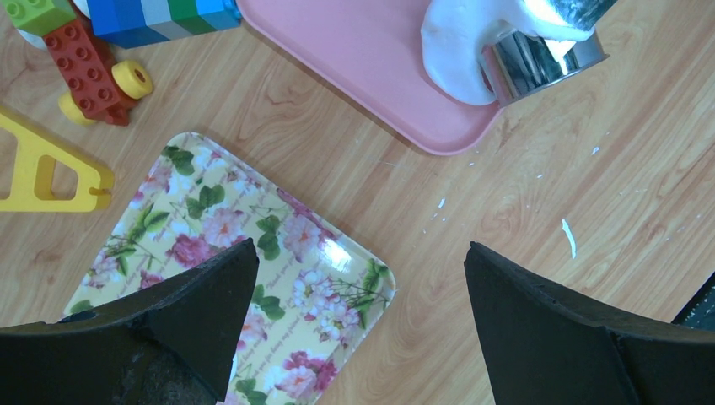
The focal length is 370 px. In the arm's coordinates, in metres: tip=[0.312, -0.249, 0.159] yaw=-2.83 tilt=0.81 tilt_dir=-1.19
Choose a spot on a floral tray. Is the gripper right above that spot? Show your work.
Floral tray: at (278, 253)
Going straight down, the gripper lands at: (375, 213)
Error right in the picture: about -0.078 m
Error up in the picture: about -0.035 m
Picture right, in the arm's axes = (cos(yaw), sin(yaw)) = (cos(-2.83), sin(-2.83)) = (-0.952, -0.307)
Picture up, in the arm's axes = (-sin(yaw), cos(yaw)) = (0.307, -0.952)
Move = error right * picture right + error up * picture up = -0.078 * (-0.952, -0.307) + (-0.035) * (0.307, -0.952) = (0.064, 0.057) m
Goal = tip + move = (0.312, -0.249) + (0.064, 0.057) = (0.376, -0.192) m
Length of the move = sqrt(0.064^2 + 0.057^2) = 0.086 m
Lined up (within 0.02 m)? 0.086 >= 0.02, so no
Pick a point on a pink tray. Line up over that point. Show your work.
Pink tray: at (370, 59)
Going straight down, the gripper lands at: (375, 213)
Error right in the picture: about -0.005 m
Error up in the picture: about 0.119 m
Picture right, in the arm's axes = (cos(yaw), sin(yaw)) = (cos(-2.83), sin(-2.83)) = (-0.952, -0.307)
Picture up, in the arm's axes = (-sin(yaw), cos(yaw)) = (0.307, -0.952)
Move = error right * picture right + error up * picture up = -0.005 * (-0.952, -0.307) + 0.119 * (0.307, -0.952) = (0.041, -0.112) m
Goal = tip + move = (0.312, -0.249) + (0.041, -0.112) = (0.353, -0.361) m
Length of the move = sqrt(0.041^2 + (-0.112)^2) = 0.119 m
Lined up already (within 0.02 m)? 0.119 >= 0.02, so no
